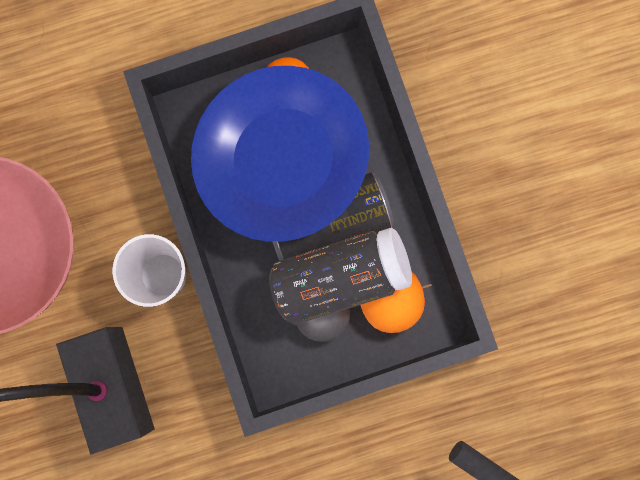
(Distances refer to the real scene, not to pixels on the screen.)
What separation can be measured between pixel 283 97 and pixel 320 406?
30.8 centimetres

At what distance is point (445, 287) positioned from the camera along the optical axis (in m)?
1.065

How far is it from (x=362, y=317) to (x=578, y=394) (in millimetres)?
238

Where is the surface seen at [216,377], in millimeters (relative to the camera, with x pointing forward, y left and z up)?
(1060, 108, -143)

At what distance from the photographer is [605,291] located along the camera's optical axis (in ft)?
3.500

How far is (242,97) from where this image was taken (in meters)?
1.020

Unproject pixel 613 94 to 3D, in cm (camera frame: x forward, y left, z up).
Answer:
(108.5, -31.3, 15.5)

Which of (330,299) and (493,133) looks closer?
(330,299)

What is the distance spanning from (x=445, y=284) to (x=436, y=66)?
0.767 feet

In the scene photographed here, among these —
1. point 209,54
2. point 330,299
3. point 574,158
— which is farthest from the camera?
point 574,158

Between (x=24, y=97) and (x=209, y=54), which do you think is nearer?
(x=209, y=54)

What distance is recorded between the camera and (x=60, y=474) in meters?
1.051

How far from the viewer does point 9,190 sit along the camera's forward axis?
106.0 centimetres

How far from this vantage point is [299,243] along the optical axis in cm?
100.6

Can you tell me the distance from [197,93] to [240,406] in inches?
13.26

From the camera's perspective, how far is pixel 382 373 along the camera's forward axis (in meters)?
0.993

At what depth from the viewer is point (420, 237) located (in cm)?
106.9
